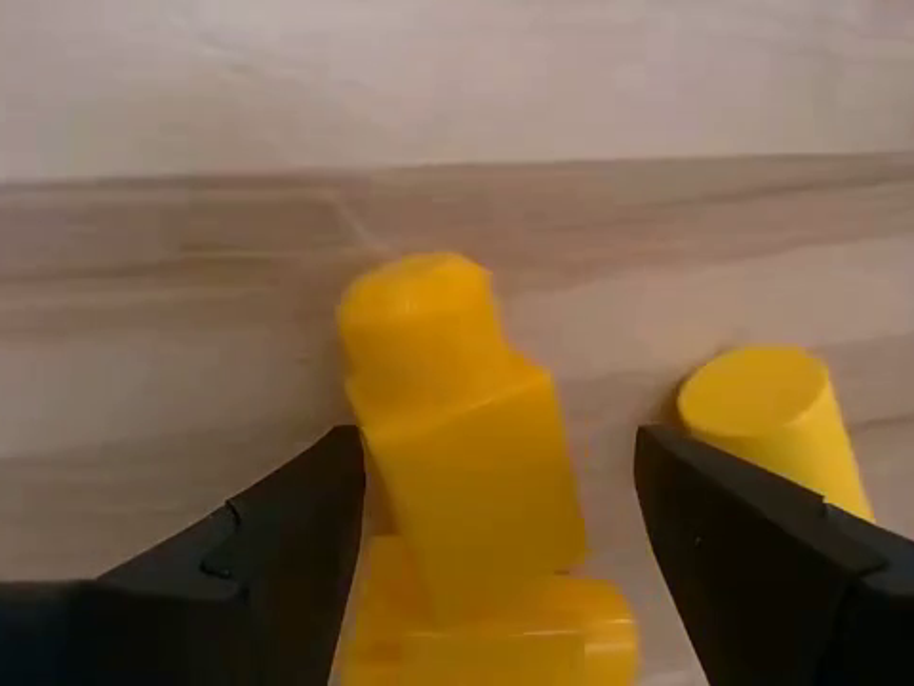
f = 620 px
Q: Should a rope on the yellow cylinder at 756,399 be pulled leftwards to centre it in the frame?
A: Yes.
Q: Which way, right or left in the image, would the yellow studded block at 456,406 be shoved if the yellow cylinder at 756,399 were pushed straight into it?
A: Left.
